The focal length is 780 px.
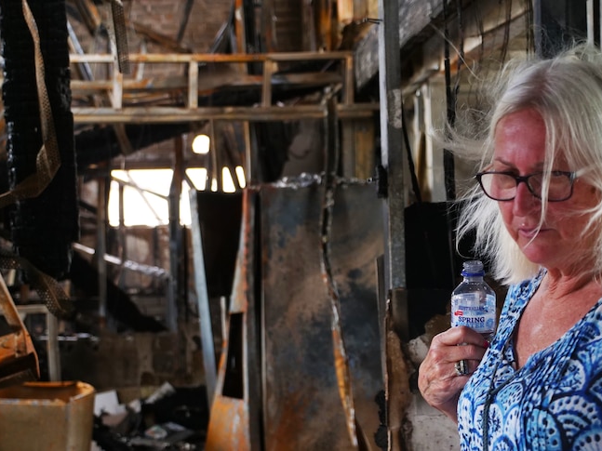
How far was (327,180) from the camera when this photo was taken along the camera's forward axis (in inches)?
190

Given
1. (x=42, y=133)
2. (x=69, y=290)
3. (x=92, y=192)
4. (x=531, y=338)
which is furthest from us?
(x=92, y=192)

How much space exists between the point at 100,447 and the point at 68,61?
3.99m

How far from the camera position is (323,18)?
8114 millimetres

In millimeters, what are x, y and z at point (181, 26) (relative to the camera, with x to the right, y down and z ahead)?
(-1546, -2589, 10234)

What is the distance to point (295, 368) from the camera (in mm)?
4767

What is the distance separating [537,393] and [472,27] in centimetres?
354

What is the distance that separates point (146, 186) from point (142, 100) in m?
4.63

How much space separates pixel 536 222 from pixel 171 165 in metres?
10.7

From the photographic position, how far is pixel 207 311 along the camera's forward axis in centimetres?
563

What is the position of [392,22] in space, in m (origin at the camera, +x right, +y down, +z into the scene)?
(0.35, -0.78, 3.00)

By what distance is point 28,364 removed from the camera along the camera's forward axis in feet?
13.1

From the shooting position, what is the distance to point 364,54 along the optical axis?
6492mm

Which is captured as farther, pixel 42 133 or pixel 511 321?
pixel 42 133

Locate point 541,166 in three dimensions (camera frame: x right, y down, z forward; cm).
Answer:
(44, -11, 141)

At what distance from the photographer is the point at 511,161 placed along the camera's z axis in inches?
57.4

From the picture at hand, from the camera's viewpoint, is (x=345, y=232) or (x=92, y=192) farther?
(x=92, y=192)

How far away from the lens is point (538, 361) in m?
1.43

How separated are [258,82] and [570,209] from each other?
6.02 m

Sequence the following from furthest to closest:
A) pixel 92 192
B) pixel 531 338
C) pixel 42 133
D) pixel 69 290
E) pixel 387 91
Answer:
pixel 92 192 > pixel 69 290 > pixel 42 133 > pixel 387 91 > pixel 531 338

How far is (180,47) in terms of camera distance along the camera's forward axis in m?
10.7

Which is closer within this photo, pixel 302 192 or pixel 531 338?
pixel 531 338

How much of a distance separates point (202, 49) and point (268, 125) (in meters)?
4.03
